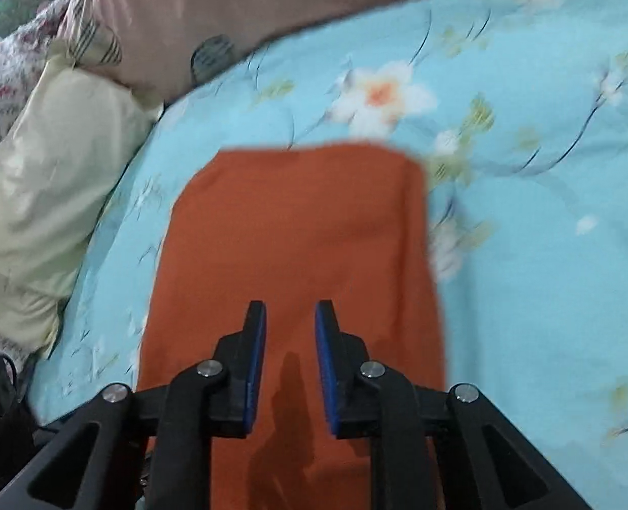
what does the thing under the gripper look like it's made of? some kind of fabric
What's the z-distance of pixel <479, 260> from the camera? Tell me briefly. That's 16.8 centimetres.
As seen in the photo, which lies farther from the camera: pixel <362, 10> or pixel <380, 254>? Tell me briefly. I'd go with pixel <362, 10>.
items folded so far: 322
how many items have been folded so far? 322 items have been folded so far.
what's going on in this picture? a gripper with two dark fingers is held over a folded rust-orange cloth on a light blue floral sheet, with some pillows off to the side.
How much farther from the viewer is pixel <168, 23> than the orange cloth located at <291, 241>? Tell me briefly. Pixel <168, 23> is farther by 14.5 centimetres.
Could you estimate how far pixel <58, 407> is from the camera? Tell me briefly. About 31.0 centimetres.
